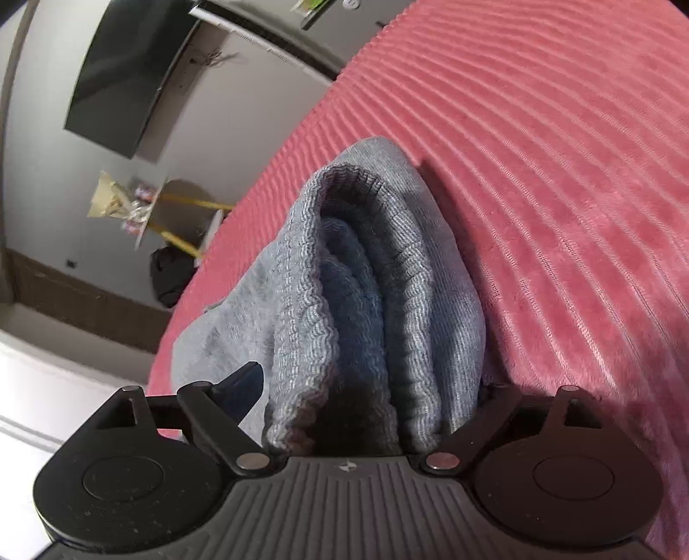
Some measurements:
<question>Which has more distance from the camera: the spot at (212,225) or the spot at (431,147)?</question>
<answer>The spot at (212,225).</answer>
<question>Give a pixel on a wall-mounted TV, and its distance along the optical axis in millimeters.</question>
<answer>(125,73), 1018 mm</answer>
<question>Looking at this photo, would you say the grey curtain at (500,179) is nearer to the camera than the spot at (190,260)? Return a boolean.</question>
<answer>This image doesn't seem to have a grey curtain in it.</answer>
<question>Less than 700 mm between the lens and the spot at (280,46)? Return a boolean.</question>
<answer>False</answer>
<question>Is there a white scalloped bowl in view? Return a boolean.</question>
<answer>False</answer>
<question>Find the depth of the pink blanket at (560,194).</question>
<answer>109 mm.</answer>
